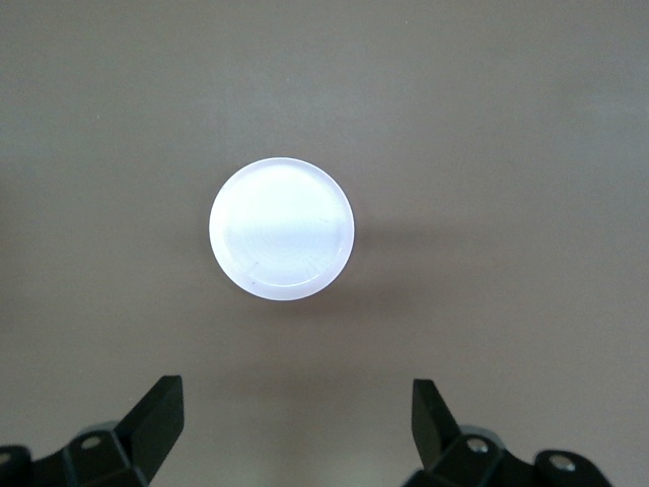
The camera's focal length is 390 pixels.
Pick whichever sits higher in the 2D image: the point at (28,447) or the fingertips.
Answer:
The fingertips.
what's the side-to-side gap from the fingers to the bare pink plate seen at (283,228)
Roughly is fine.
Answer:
Left: 0.04 m.
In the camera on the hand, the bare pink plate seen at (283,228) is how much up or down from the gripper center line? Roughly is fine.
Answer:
Up: 0.04 m.
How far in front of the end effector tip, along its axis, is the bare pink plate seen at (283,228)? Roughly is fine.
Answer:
0.36 m.
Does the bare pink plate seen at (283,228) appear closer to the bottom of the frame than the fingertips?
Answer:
No.
